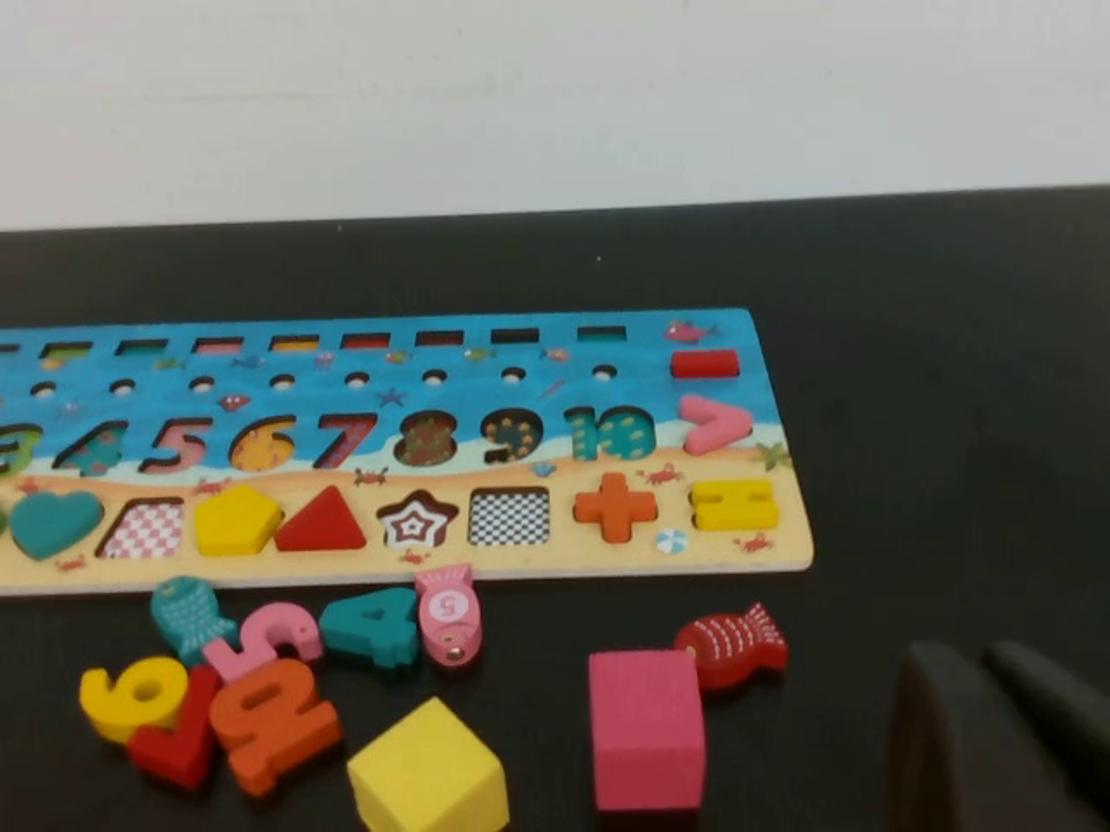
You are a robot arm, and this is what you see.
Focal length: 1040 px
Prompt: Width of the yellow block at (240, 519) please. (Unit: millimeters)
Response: For the yellow block at (240, 519), the width is 36 mm.

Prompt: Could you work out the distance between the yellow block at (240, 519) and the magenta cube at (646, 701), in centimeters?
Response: Between the yellow block at (240, 519) and the magenta cube at (646, 701), the distance is 20.3 cm.

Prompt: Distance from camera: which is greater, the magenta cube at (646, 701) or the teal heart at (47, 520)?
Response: Looking at the magenta cube at (646, 701) and the teal heart at (47, 520), the one further back is the teal heart.

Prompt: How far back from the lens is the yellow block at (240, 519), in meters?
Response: The distance between the lens and the yellow block at (240, 519) is 0.447 m.

